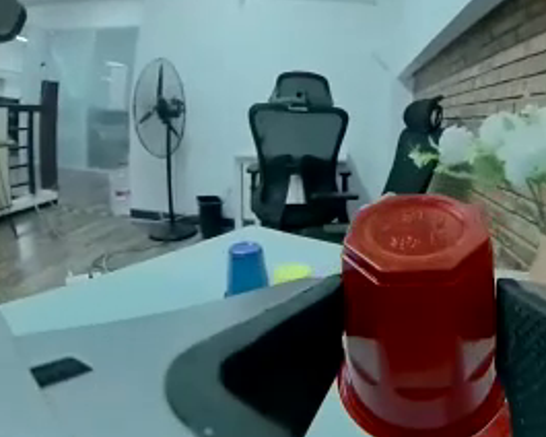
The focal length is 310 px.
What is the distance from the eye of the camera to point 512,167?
244mm

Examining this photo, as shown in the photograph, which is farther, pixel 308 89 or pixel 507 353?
pixel 308 89

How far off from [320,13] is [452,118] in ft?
5.932

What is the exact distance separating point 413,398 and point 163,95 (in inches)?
114.44

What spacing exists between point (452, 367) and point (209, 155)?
303.6cm

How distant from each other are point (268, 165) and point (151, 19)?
2.226 metres

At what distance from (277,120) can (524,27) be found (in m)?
1.273

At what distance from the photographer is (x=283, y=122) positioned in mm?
1647

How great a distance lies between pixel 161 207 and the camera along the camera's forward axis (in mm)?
3276

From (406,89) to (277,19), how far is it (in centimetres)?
133.7

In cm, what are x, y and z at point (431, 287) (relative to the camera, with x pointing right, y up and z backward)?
(3.9, -2.0, -7.6)

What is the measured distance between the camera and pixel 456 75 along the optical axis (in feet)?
3.862

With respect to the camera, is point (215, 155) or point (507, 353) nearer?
point (507, 353)

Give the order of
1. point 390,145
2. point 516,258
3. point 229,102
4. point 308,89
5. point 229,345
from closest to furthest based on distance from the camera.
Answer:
1. point 229,345
2. point 516,258
3. point 308,89
4. point 390,145
5. point 229,102

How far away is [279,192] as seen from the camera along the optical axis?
179.4 centimetres

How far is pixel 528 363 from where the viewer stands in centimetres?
6.5

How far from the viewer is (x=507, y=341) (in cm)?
7.6

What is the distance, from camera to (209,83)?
2828 millimetres

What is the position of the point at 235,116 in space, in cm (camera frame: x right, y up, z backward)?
(-36.2, 87.5, -283.9)

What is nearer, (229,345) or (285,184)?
(229,345)

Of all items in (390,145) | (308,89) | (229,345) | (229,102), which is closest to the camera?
(229,345)

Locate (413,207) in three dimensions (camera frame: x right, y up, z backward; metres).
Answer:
(0.043, 0.002, -0.092)

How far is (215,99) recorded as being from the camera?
9.348 ft
